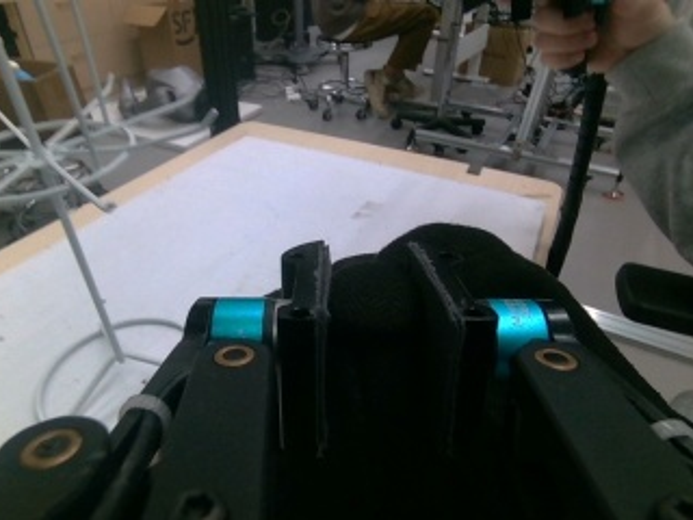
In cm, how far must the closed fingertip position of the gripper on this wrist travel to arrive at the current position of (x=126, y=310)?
40.2

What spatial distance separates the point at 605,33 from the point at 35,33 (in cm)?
286.2

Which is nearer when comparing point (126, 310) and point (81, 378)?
point (81, 378)

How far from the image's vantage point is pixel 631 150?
46.5cm

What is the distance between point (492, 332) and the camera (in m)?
0.078

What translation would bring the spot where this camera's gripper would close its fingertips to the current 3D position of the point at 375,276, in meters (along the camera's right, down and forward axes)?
(0.003, -0.004, -0.004)

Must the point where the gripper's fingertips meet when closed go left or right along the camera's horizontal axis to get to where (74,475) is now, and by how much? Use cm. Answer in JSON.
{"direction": "left", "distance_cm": 3.3}

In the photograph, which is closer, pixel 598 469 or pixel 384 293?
pixel 598 469

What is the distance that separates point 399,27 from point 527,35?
45.39 inches

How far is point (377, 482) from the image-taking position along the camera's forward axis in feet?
0.286

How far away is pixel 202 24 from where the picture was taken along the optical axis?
144.2cm

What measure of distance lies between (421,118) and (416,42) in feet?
1.363

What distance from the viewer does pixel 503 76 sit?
10.965 ft

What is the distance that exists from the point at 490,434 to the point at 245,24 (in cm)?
382.6

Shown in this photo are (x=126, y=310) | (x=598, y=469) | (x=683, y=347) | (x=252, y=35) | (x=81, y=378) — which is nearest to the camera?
(x=598, y=469)

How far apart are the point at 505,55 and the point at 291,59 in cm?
152.9

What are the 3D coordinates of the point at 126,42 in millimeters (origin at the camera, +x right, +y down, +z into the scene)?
(-1377, -1363, 2856)

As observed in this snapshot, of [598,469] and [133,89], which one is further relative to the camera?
[133,89]

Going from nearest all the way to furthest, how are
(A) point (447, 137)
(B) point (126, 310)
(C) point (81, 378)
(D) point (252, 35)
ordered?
(C) point (81, 378)
(B) point (126, 310)
(A) point (447, 137)
(D) point (252, 35)

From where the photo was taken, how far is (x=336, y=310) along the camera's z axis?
0.322 ft

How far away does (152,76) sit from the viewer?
97.25 inches

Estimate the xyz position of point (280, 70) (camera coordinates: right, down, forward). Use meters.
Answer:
(-0.503, -1.430, 3.518)

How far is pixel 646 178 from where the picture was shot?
460 mm

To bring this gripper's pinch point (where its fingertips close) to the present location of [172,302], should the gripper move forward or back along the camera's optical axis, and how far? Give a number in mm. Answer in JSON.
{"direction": "forward", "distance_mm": 347}

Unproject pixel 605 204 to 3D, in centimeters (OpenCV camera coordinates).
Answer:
(110.9, -23.8, 207.1)

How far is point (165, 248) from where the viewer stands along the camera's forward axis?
1.758 feet

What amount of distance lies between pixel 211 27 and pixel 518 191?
3.908 ft
